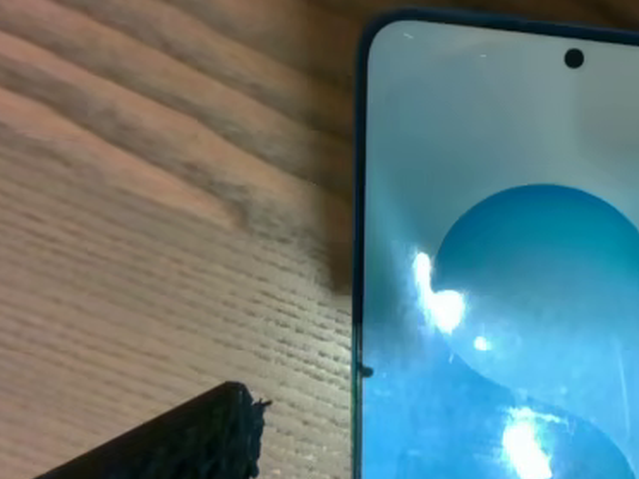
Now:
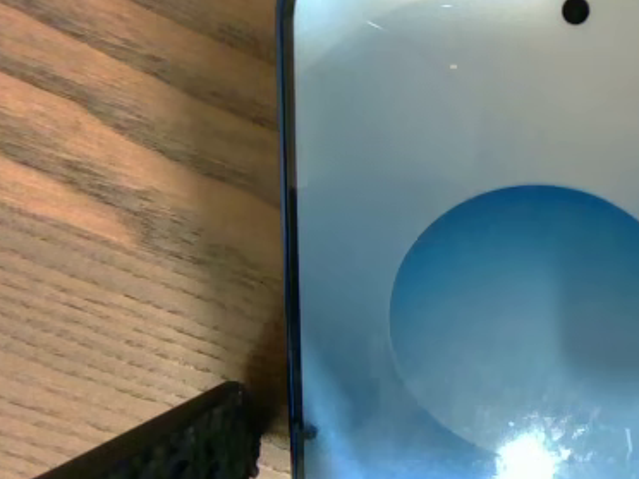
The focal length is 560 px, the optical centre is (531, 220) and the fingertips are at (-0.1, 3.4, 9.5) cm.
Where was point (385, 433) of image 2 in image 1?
[426, 374]
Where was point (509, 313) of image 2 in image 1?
[521, 280]
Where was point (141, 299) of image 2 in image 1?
[237, 269]
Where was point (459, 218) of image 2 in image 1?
[485, 209]
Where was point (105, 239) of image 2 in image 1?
[211, 222]
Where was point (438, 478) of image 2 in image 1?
[465, 409]
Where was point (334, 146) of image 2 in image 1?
[394, 154]
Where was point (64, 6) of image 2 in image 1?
[192, 47]
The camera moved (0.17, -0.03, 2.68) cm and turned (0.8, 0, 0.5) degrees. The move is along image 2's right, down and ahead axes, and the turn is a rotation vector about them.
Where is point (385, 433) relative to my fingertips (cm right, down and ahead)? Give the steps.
Match in image 1: (426, 374)
Lens distortion: small
With the camera's turn undone = (426, 374) rotated by (-0.8, 0, -0.5) degrees = (427, 383)
Shift in y = 383 - 433 = -50 px
Pixels from centre = 383 - 220 = 163 px
Depth = (focal length · move down - pixels from centre · move ahead) / shift = (560 · (-0.03) - 163 · 2.68) / (-50) = (-16.8 - 436.84) / (-50) = -453.64 / (-50) = 9.1 cm
Right of the camera = (x - centre x) · depth / focal length = (385 - 531) · 9.1 / 560 = -2.4 cm
Down from the camera = (y - centre y) · depth / focal length = (433 - 220) · 9.1 / 560 = 3.5 cm
From the fingertips = (right, down, depth) - fingertips = (-2.4, 3.5, 9.1) - (-0.1, 3.4, 9.5) = (-2.3, 0.1, -0.4) cm
If I closed now, would that point be between the fingertips? maybe
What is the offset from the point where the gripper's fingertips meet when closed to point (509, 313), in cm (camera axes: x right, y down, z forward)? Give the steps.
Match in image 1: (521, 280)
Lens distortion: small
With the camera's turn undone = (521, 280) rotated by (-0.8, 0, -0.5) degrees = (522, 288)
Shift in y = 288 - 313 = -25 px
Pixels from centre = 288 - 220 = 68 px
Depth = (focal length · move down - pixels from centre · move ahead) / shift = (560 · (-0.03) - 68 · 2.68) / (-25) = (-16.8 - 182.24) / (-25) = -199.04 / (-25) = 8.0 cm
Right of the camera = (x - centre x) · depth / focal length = (509 - 531) · 8.0 / 560 = -0.3 cm
Down from the camera = (y - centre y) · depth / focal length = (313 - 220) · 8.0 / 560 = 1.3 cm
From the fingertips = (right, down, depth) - fingertips = (-0.3, 1.3, 8.0) - (-0.1, 3.4, 9.5) = (-0.2, -2.1, -1.5) cm
If I closed now, would that point be between the fingertips? no
